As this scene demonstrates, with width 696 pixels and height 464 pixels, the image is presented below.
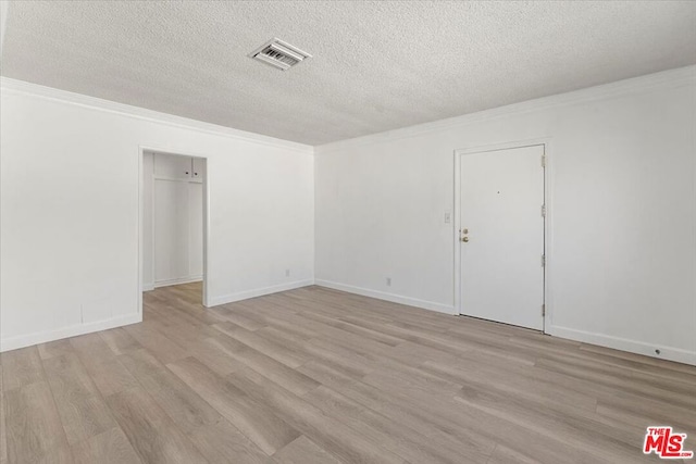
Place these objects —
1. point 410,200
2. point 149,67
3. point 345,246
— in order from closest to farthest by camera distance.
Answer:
point 149,67 → point 410,200 → point 345,246

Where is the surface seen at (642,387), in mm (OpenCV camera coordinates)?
(2321, 1227, 2443)

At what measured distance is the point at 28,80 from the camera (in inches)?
121

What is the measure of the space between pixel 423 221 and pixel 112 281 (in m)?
4.15

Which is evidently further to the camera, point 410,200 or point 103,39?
point 410,200

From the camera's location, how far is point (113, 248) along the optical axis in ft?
12.3

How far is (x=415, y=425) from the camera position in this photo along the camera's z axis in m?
2.00

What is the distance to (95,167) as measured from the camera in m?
3.60

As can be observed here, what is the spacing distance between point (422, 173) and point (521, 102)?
1.49 m

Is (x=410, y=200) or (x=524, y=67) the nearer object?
(x=524, y=67)

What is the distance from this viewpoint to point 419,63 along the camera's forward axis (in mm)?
2732

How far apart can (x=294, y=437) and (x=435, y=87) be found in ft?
10.9

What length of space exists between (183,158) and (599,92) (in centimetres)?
688

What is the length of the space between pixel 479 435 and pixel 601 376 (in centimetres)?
150

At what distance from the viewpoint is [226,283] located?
15.9ft

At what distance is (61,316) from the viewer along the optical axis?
3404 mm

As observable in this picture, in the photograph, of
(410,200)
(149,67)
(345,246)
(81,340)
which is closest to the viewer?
(149,67)

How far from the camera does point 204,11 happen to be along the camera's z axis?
2053mm

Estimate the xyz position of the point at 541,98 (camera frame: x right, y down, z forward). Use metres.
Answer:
(2.21, -1.53, 3.55)

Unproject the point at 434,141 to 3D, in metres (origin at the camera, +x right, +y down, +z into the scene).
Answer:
(1.25, -1.31, 4.48)

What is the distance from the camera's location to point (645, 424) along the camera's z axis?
201 cm

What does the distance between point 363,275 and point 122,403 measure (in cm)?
370

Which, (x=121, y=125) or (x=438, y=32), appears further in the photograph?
(x=121, y=125)
